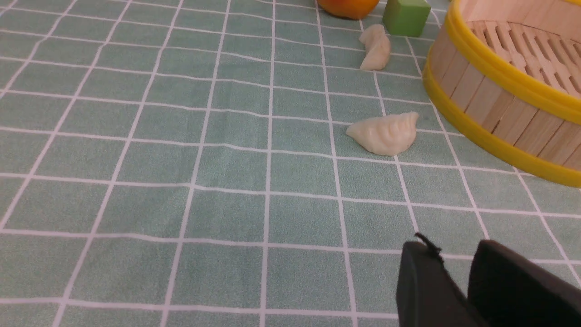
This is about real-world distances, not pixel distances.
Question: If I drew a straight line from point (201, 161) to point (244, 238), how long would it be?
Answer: about 7 cm

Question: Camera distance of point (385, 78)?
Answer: about 39 cm

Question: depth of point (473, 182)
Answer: about 31 cm

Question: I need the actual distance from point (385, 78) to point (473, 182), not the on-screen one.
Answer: about 13 cm

